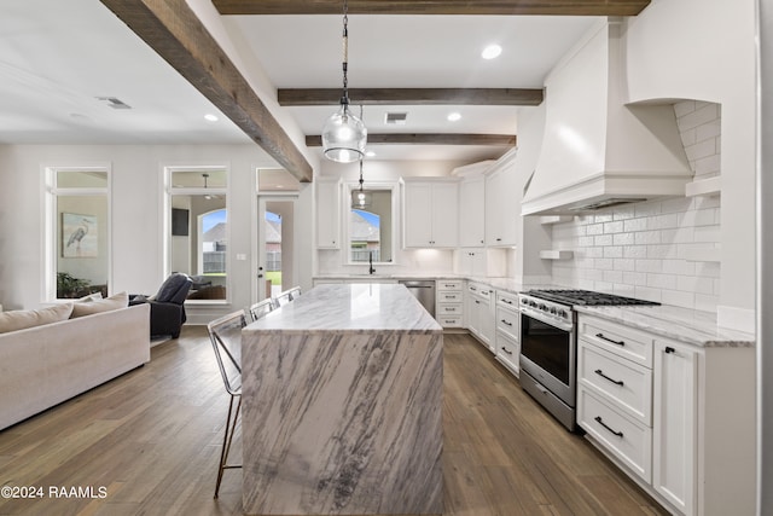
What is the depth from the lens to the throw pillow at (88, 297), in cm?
375.1
